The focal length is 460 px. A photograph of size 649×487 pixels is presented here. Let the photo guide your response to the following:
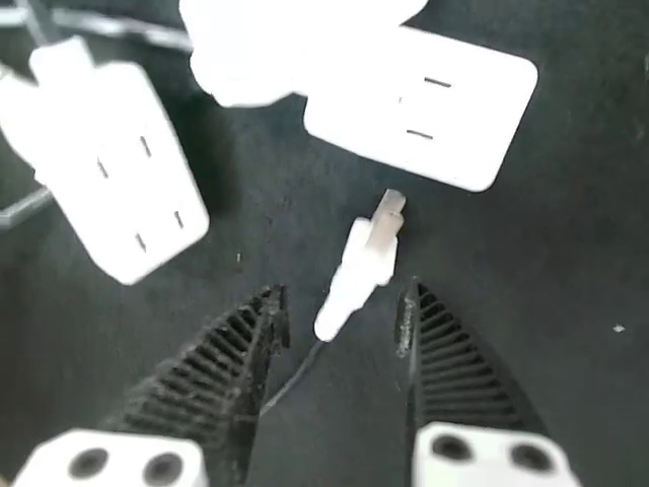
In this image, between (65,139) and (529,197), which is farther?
(529,197)

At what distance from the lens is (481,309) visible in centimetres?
15.3

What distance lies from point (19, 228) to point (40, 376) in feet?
0.202

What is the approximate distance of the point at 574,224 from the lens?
0.140 m

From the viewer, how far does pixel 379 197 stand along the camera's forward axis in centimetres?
13.9

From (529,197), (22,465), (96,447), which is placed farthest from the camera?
(22,465)

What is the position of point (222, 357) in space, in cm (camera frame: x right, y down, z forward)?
(-2.1, 2.6, 10.1)

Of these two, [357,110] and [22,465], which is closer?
[357,110]

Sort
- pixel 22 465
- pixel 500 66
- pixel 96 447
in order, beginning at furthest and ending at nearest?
pixel 22 465 → pixel 500 66 → pixel 96 447

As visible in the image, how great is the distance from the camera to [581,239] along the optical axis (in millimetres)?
142

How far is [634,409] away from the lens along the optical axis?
0.549ft

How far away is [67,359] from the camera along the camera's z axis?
170 millimetres

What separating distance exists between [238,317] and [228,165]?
0.047m

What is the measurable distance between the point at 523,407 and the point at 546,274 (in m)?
0.073

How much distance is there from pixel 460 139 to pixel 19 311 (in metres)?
0.156

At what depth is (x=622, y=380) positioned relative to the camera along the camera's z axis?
0.162m

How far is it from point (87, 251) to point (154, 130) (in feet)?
0.191

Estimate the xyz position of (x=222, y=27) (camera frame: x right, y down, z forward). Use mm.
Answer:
(-21, -46, 101)

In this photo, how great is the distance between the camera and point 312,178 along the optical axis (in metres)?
0.137

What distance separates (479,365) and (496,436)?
20mm

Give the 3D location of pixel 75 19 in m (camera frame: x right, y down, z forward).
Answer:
(-0.064, -0.057, 0.122)

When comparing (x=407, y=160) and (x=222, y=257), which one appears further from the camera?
(x=222, y=257)

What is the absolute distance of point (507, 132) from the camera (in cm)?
10.7
